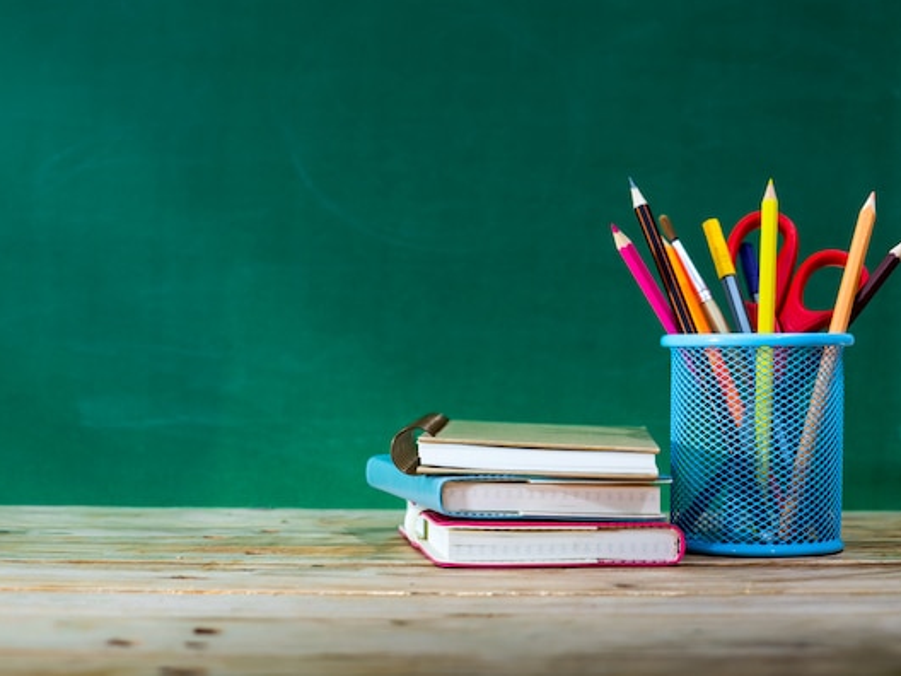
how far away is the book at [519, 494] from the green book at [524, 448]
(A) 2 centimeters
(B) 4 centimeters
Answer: (A)
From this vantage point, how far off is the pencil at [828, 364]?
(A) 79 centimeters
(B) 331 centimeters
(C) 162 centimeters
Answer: (A)
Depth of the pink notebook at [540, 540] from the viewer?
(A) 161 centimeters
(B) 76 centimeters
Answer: (B)
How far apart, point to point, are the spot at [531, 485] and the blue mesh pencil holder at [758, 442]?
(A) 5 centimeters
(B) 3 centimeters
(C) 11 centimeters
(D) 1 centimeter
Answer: (C)
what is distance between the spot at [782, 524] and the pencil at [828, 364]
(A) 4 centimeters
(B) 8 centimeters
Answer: (B)
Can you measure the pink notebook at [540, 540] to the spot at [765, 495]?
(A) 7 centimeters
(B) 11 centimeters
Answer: (B)
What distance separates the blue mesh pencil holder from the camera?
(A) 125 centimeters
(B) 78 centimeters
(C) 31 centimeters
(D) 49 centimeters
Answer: (B)
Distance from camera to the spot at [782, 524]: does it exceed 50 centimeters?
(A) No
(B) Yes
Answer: (B)
